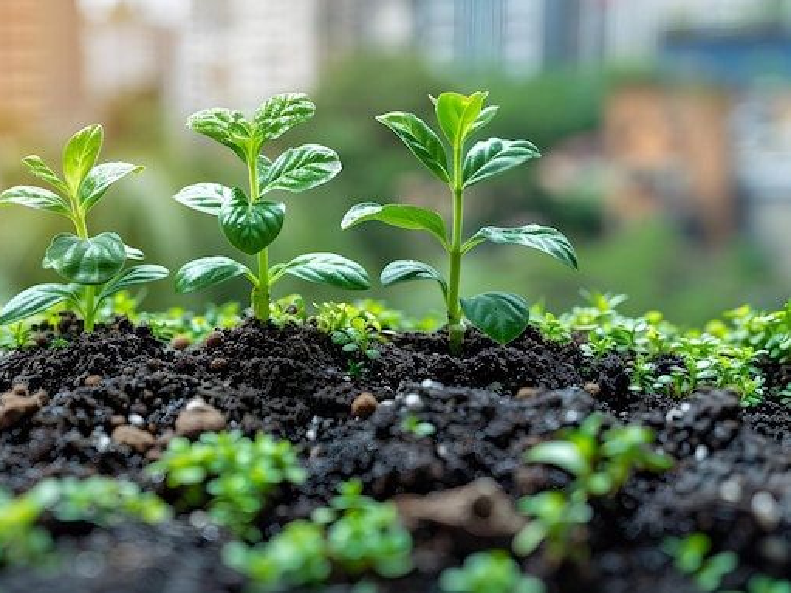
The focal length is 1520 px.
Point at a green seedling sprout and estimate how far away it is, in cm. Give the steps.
Pixel: (455, 245)
Edges: (437, 99), (493, 338)
Size in the image = √((493 − 437)² + (338 − 99)²) = 245 px
Real size ≈ 10.8 cm
Distance from the camera = focal length × real size ÷ size in the image = 1520 × 10.8 ÷ 245 = 67.0 cm
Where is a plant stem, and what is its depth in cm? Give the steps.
Pixel: (455, 256)
Edges: (454, 353), (457, 143)
Size in the image = √((457 − 454)² + (353 − 143)²) = 210 px
Real size ≈ 9.4 cm
Distance from the camera = focal length × real size ÷ size in the image = 1520 × 9.4 ÷ 210 = 68.0 cm
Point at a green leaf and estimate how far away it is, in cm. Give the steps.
Pixel: (530, 240)
Edges: (475, 233), (575, 250)
Size in the image = √((575 − 475)² + (250 − 233)²) = 101 px
Real size ≈ 4.4 cm
Distance from the camera = focal length × real size ÷ size in the image = 1520 × 4.4 ÷ 101 = 66.2 cm
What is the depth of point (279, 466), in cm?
56.1
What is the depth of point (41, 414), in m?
0.613
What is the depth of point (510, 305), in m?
0.660
